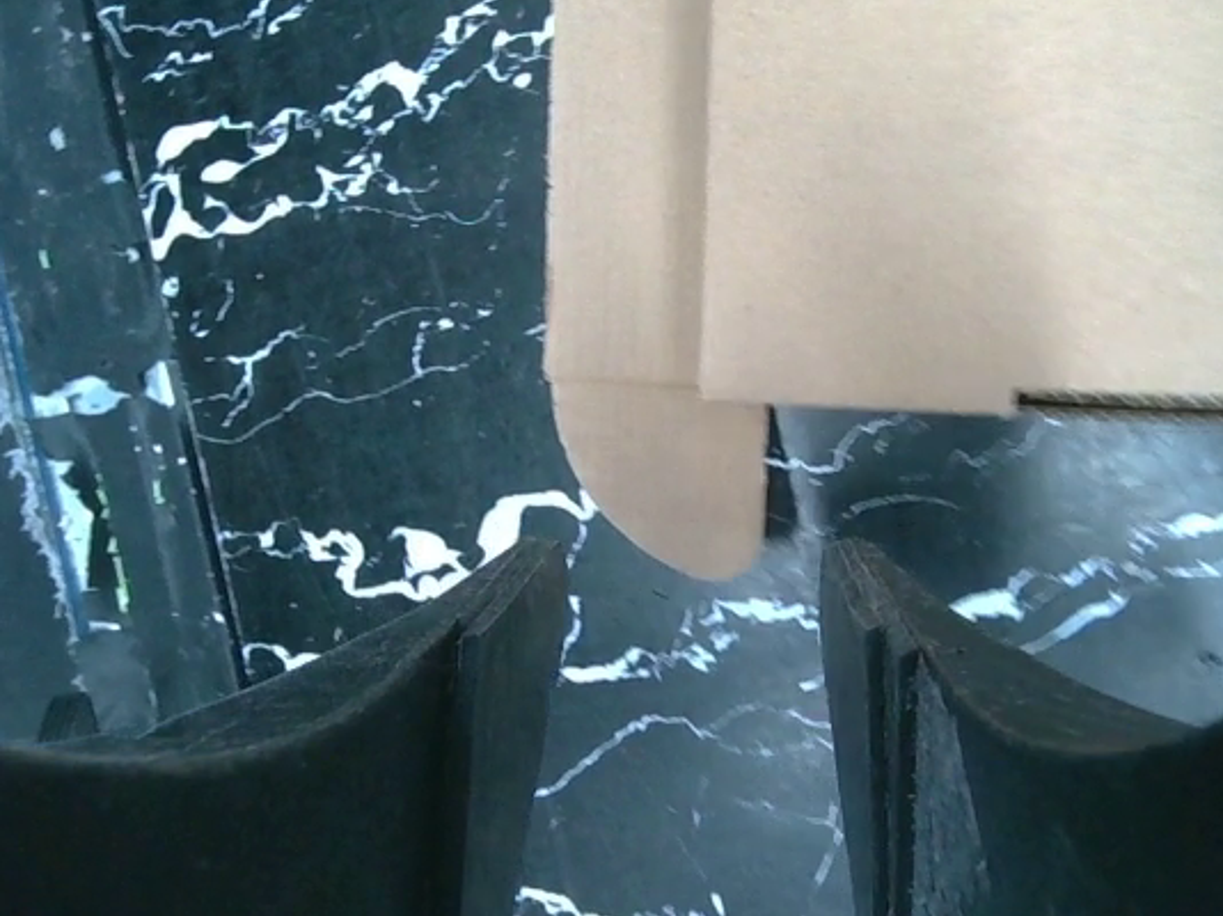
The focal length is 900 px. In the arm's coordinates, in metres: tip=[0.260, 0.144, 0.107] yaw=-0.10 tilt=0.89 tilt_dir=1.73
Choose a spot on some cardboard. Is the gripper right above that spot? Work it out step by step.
Cardboard: pixel (1137, 145)
Spot straight below the gripper: (802, 510)
Gap right in the image ≈ 0.072 m
Gap up in the image ≈ 0.072 m
Image right, in the arm's axes = (cos(yaw), sin(yaw)) = (cos(-0.10), sin(-0.10)) = (0.995, -0.100)
Image up, in the arm's axes = (-sin(yaw), cos(yaw)) = (0.100, 0.995)
Move = gap right × image right + gap up × image up = 0.072 × (0.995, -0.100) + 0.072 × (0.100, 0.995) = (0.079, 0.064) m
Goal = tip + move = (0.260, 0.144) + (0.079, 0.064) = (0.339, 0.208) m
Length of the move = √(0.079² + 0.064²) = 0.102 m
Lined up (within 0.02 m)? 0.102 ≥ 0.02, so no
